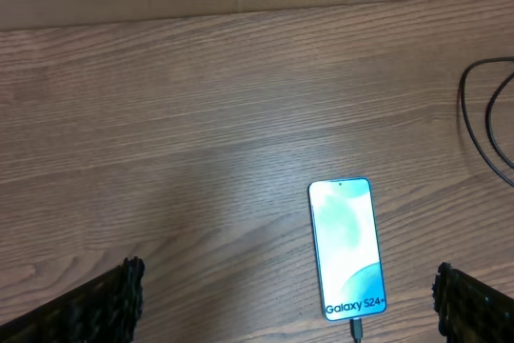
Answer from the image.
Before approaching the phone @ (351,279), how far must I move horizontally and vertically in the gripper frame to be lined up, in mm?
Right by 69 millimetres, down by 194 millimetres.
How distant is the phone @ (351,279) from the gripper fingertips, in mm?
282 millimetres.
